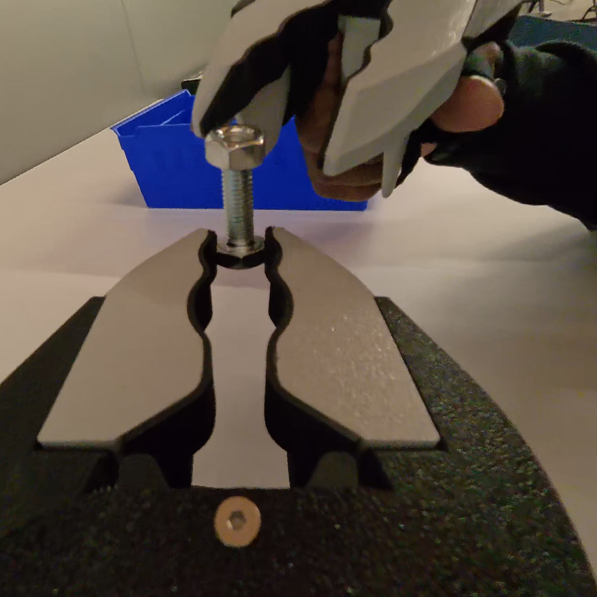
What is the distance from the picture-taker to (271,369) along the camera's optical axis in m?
0.079

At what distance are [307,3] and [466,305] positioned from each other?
0.222 m

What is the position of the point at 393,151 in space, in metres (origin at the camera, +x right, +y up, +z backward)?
(0.029, 0.048, -0.123)

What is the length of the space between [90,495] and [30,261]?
0.391 metres

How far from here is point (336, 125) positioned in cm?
9.8

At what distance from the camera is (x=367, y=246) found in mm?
352

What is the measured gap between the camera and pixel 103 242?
37.6 cm

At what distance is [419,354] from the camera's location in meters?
0.088

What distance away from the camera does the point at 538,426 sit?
217 millimetres

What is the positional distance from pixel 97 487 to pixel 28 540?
11 millimetres

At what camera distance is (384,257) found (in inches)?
13.28

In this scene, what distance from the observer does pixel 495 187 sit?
0.922 ft

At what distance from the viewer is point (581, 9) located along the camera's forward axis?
16.666ft

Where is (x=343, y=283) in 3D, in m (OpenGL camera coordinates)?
(0.011, 0.005, -0.105)

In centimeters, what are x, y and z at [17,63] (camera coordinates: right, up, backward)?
(-47.6, 40.1, -54.2)

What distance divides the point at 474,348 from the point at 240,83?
0.213 metres
